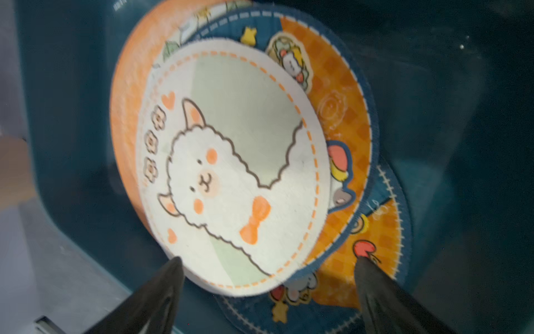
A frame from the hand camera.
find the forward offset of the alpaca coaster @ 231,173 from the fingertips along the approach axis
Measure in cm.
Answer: Approximately 5.2 cm
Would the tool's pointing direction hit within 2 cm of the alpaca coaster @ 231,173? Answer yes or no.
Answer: No
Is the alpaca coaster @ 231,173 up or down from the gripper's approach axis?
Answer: Up
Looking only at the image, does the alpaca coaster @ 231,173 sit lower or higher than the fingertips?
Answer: Higher
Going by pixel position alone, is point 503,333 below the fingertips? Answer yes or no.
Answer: Yes
